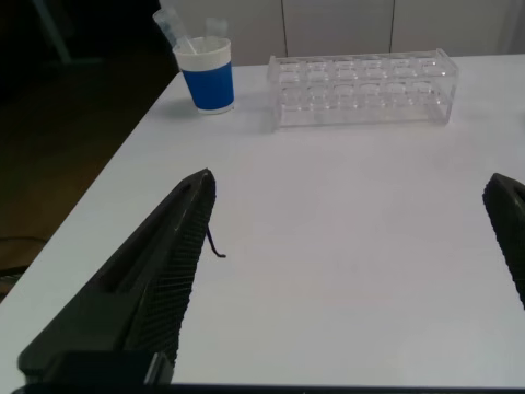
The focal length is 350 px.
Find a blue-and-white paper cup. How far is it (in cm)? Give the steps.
Location: (207, 69)
Opposite edges: (201, 37), (206, 112)
Apparent size = sqrt((206 - 201)^2 + (112 - 37)^2) = 75 px
Physical size ≈ 10.6 cm
Depth = focal length * physical size / apparent size = 350 * 10.6 / 75 = 49.5 cm
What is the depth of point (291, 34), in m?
1.282
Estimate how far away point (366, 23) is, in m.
1.267
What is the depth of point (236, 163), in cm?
42.3
